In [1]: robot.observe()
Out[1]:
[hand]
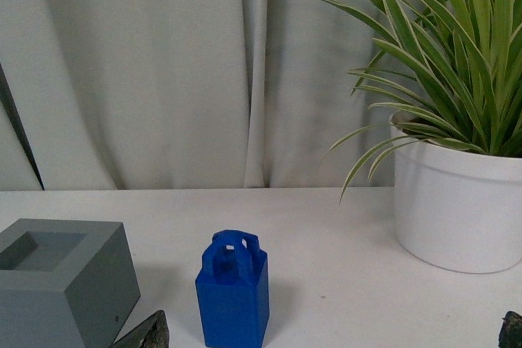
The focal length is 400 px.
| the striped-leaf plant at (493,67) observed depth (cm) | 33.8 |
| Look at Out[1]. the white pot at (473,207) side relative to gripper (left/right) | right |
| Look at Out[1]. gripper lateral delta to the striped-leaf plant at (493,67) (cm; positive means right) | 16.2 |
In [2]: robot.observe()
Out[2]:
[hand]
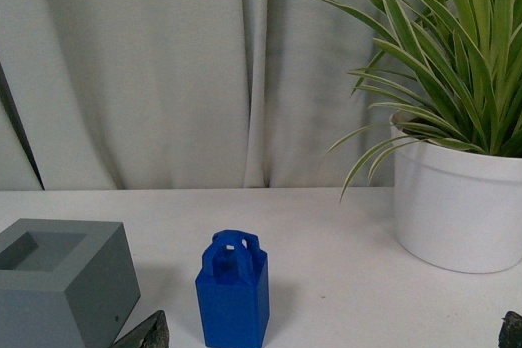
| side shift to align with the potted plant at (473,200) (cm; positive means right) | 15.4 |
